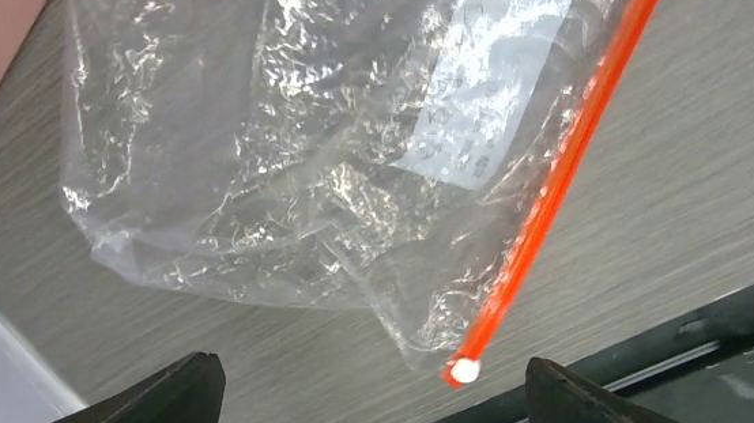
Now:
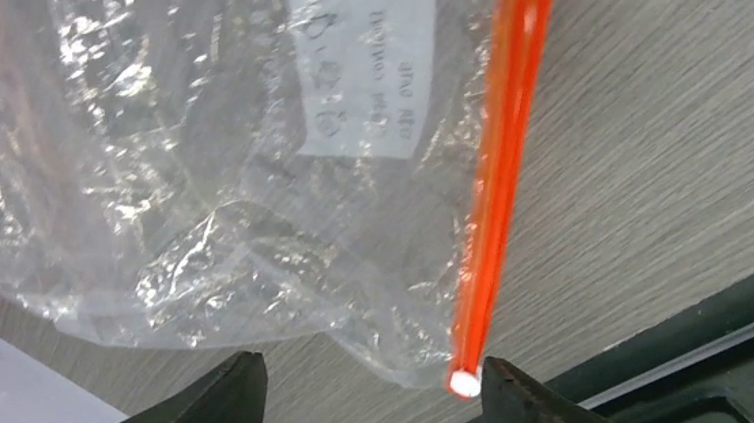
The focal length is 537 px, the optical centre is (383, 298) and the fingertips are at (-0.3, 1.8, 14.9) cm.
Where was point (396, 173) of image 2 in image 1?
[460, 198]
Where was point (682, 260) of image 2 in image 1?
[622, 306]
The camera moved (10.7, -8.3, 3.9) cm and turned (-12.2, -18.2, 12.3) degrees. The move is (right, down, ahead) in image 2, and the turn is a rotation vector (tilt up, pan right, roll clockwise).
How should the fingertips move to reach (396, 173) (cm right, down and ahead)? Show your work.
Same point in image 1: (460, 198)
Lens distortion: small
With the camera's turn undone = (460, 198) rotated by (12.2, 18.2, -12.3) degrees = (619, 18)
Shift in x = 619 - 396 = 223 px
Pixels from centre = 619 - 383 = 236 px
Depth = (focal length * move right - pixels from centre * move ahead) / shift = (537 * 10.7 - 236 * 3.9) / 223 = (5745.9 - 920.4) / 223 = 4825.5 / 223 = 21.6 cm
Right of the camera = (x - centre x) * depth / focal length = (396 - 383) * 21.6 / 537 = 0.5 cm
Down from the camera = (y - centre y) * depth / focal length = (173 - 298) * 21.6 / 537 = -5.0 cm
Offset = (right, down, depth) - fingertips = (0.5, -5.0, 21.6) - (-0.3, 1.8, 14.9) = (0.8, -6.8, 6.7) cm
Between the fingers? no
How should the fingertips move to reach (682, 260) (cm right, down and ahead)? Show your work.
Same point in image 1: (622, 306)
Lens distortion: small
With the camera's turn undone = (622, 306) rotated by (12.2, 18.2, -12.3) degrees = (864, 90)
Shift in x = 864 - 682 = 182 px
Pixels from centre = 864 - 383 = 481 px
Depth = (focal length * move right - pixels from centre * move ahead) / shift = (537 * 10.7 - 481 * 3.9) / 182 = (5745.9 - 1875.9) / 182 = 3870 / 182 = 21.3 cm
Right of the camera = (x - centre x) * depth / focal length = (682 - 383) * 21.3 / 537 = 11.9 cm
Down from the camera = (y - centre y) * depth / focal length = (260 - 298) * 21.3 / 537 = -1.5 cm
Offset = (right, down, depth) - fingertips = (11.9, -1.5, 21.3) - (-0.3, 1.8, 14.9) = (12.2, -3.3, 6.4) cm
Between the fingers? no
